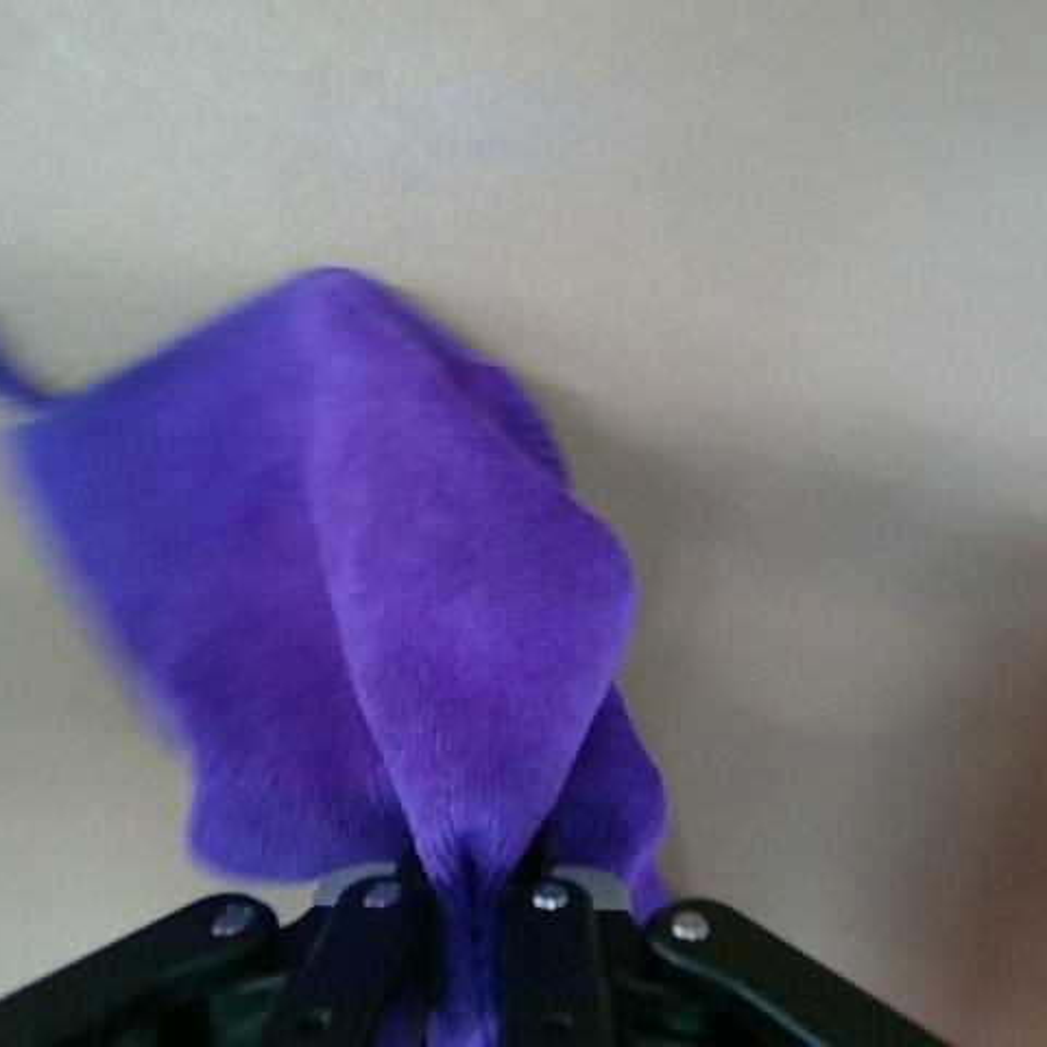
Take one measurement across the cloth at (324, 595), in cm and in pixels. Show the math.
Physical span ~ 10.4 cm
Edges: (158, 691), (561, 461)
Span in the image = sqrt((561 - 158)**2 + (691 - 461)**2) = 464 px
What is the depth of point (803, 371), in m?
0.198
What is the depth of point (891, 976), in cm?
24.8
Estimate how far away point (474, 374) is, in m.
0.191
